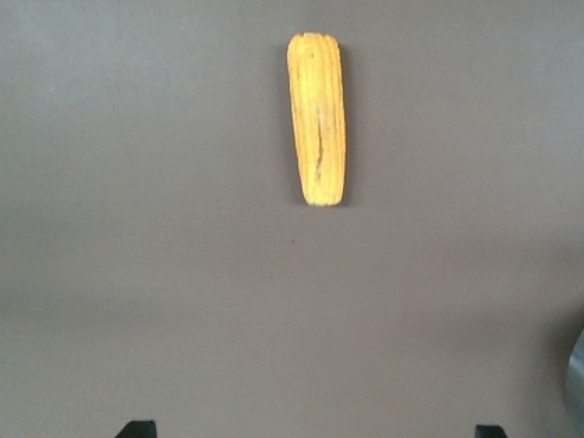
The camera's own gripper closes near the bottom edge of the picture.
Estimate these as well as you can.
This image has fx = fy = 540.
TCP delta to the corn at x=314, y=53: 23 mm left, 186 mm up and 330 mm forward.
